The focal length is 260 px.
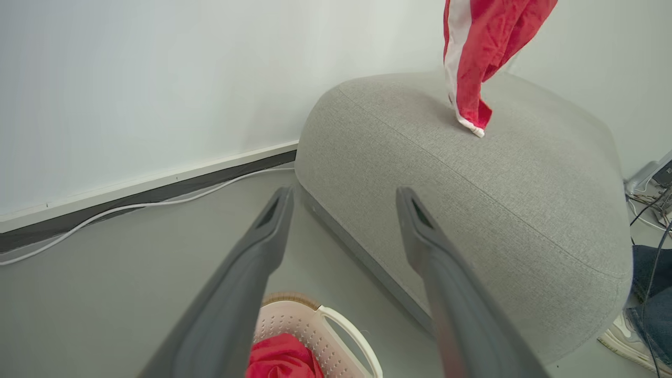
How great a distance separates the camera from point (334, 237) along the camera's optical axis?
551 mm

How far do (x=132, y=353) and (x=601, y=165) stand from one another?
760 millimetres

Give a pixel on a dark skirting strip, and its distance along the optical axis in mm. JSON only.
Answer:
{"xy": [157, 193], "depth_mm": 482}

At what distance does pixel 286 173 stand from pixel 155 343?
1.399 ft

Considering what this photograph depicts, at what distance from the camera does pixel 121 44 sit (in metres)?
0.317

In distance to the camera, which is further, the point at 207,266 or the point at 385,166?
the point at 207,266

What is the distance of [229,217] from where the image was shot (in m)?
0.516

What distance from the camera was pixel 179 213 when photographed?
0.487 m

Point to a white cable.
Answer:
(104, 211)

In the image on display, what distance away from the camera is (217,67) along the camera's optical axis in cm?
42.6

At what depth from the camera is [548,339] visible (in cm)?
27.7

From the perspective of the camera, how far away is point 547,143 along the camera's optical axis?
15.71 inches

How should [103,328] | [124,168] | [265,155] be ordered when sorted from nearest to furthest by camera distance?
[103,328]
[124,168]
[265,155]

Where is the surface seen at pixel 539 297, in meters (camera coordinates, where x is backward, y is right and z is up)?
(-0.273, 0.226, -0.130)

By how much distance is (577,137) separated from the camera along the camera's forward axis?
1.484ft

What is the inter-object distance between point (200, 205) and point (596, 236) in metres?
0.618

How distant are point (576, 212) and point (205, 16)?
1.827 feet

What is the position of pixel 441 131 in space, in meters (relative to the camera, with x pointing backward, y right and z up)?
(-0.368, 0.153, 0.071)

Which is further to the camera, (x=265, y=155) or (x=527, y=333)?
(x=265, y=155)

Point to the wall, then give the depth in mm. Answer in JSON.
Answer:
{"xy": [131, 79], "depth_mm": 349}

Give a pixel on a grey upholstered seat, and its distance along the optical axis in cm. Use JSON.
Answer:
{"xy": [472, 184], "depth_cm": 32.0}
